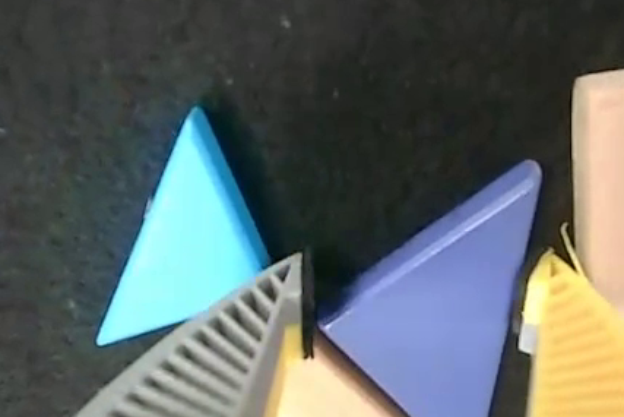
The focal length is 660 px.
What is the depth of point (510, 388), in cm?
13.2
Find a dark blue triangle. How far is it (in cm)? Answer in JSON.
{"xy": [442, 322], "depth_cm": 12.1}
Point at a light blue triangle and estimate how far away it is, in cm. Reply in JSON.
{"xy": [186, 234], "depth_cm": 11.0}
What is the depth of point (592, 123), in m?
0.104
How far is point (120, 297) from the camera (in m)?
0.115
